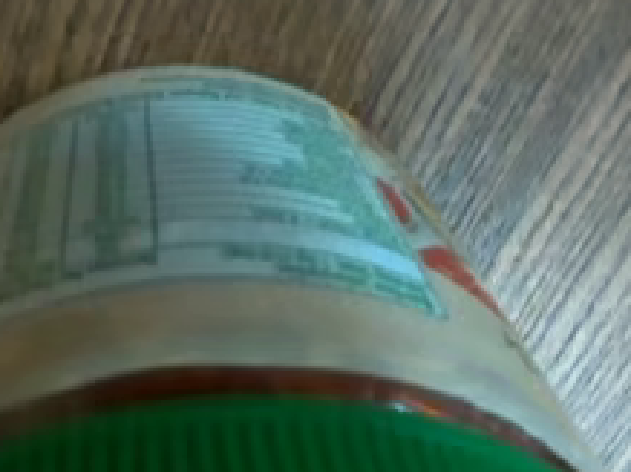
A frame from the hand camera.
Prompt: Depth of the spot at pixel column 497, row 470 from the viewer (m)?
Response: 0.063 m

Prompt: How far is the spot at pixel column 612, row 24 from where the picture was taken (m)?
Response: 0.114 m

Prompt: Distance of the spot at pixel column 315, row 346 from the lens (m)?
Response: 0.066 m

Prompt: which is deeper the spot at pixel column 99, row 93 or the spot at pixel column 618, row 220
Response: the spot at pixel column 618, row 220

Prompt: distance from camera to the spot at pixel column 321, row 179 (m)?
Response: 0.088 m

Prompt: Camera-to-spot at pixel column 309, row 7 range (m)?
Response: 0.106 m

